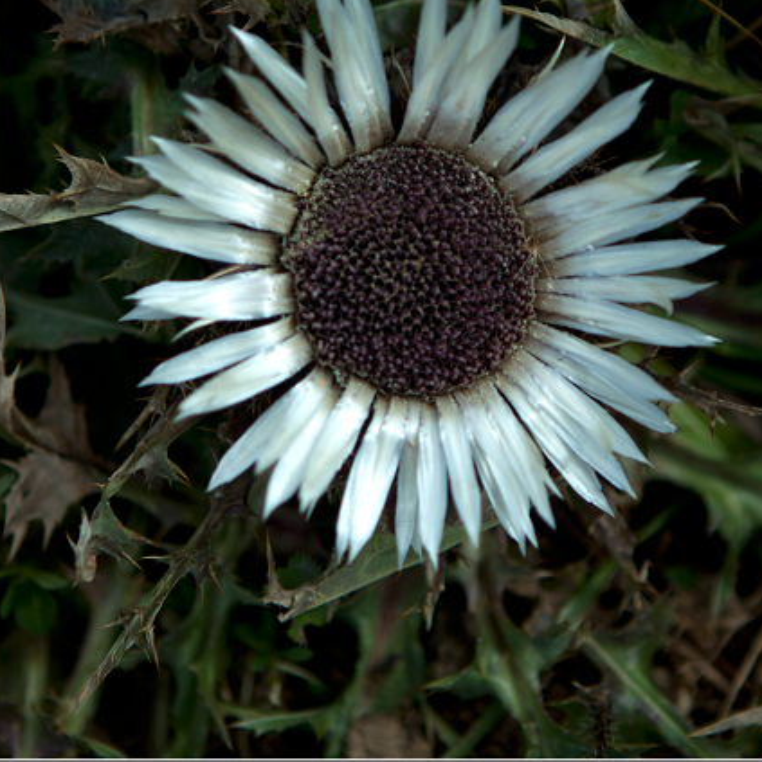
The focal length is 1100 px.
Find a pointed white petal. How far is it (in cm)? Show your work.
Position in the image: (618, 321)
Edges: (537, 303), (716, 343)
Apparent size = sqrt((716 - 537)^2 + (343 - 303)^2) = 183 px
Actual size ≈ 2.8 cm
Depth = focal length * actual size / apparent size = 1100 * 2.8 / 183 = 16.8 cm
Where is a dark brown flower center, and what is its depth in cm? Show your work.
Position in the image: (411, 271)
Edges: (328, 170), (492, 370)
Apparent size = sqrt((492 - 328)^2 + (370 - 170)^2) = 259 px
Actual size ≈ 4.0 cm
Depth = focal length * actual size / apparent size = 1100 * 4.0 / 259 = 17.0 cm
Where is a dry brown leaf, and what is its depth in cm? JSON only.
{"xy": [18, 208], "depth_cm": 15.9}
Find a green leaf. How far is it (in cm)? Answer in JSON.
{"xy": [651, 56], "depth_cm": 17.9}
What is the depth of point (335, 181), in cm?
16.9
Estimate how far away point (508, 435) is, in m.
0.171
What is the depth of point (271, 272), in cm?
16.7
